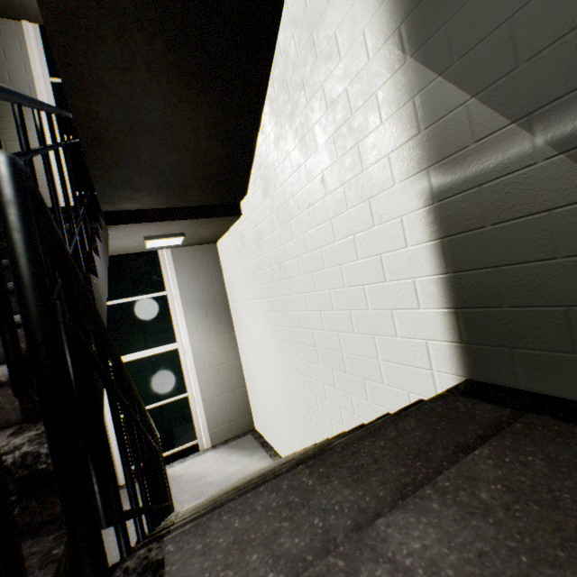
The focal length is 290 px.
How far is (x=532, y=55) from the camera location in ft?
3.11

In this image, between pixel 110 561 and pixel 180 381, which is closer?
pixel 110 561

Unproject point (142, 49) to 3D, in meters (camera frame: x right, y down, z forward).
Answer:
(-1.00, -1.64, 1.98)

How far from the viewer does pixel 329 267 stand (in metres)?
2.19

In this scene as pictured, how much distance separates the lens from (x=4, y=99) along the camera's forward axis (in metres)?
0.92

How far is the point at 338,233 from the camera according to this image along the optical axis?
2021 mm

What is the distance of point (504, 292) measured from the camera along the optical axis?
115cm

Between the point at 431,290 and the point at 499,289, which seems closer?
the point at 499,289

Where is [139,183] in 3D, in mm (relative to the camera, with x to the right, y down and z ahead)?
(-1428, -1005, 2762)

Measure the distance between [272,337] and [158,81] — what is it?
2672 millimetres

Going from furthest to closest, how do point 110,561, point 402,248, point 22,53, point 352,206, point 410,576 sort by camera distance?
1. point 22,53
2. point 110,561
3. point 352,206
4. point 402,248
5. point 410,576

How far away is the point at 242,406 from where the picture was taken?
5.08 m

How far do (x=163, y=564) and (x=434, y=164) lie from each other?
168 cm

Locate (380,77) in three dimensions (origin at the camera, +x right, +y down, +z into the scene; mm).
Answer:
(470, -1086, 1481)

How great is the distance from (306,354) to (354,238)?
136 centimetres

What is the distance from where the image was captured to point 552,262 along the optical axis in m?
1.00

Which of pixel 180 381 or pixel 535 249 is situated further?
pixel 180 381

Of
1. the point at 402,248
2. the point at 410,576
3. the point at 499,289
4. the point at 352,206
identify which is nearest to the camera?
the point at 410,576

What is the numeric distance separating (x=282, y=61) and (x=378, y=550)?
2.84 metres

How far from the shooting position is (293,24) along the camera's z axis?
2031 mm

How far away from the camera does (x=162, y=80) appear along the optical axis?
217cm

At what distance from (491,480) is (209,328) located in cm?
460

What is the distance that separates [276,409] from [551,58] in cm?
397
